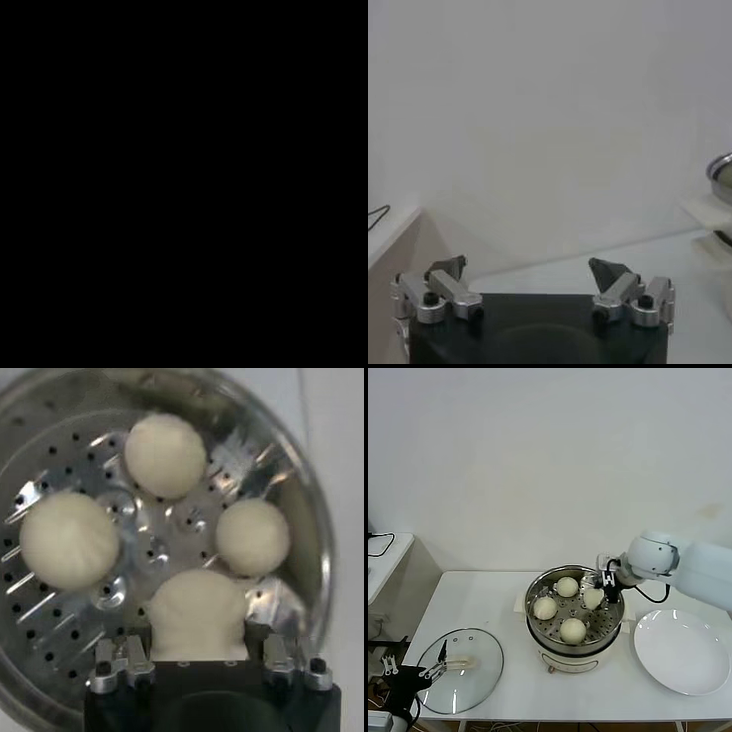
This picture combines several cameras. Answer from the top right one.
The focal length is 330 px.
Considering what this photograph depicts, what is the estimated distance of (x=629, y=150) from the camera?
707mm

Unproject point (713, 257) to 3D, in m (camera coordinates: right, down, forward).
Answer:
(0.203, 0.095, 0.427)

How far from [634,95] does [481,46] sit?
32.4 centimetres

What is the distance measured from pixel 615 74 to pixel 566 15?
0.492ft

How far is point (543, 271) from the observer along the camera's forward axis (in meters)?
0.719

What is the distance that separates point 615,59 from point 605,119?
4.67 inches

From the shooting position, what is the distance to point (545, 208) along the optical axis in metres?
0.726

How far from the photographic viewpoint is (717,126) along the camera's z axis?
70.8cm

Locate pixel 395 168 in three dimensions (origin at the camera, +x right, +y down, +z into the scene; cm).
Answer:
(-34.0, -3.0, 68.8)

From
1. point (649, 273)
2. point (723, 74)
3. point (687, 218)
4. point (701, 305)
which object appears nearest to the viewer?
point (701, 305)

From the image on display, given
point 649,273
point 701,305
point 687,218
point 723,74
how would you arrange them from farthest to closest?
1. point 687,218
2. point 723,74
3. point 649,273
4. point 701,305

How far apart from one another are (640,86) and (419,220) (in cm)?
55.7

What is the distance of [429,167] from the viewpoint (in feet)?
2.268

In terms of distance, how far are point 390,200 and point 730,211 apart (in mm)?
647

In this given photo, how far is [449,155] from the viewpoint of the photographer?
0.687 meters

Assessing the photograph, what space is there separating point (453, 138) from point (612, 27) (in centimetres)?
38.5

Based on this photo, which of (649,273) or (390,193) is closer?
(649,273)

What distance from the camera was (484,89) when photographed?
25.93 inches

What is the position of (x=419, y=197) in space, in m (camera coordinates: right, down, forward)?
(-0.293, 0.034, 0.706)

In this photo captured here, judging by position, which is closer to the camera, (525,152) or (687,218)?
(525,152)

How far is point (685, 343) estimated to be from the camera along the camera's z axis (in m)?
0.466

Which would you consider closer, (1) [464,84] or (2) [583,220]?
(1) [464,84]

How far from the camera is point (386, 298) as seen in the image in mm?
760
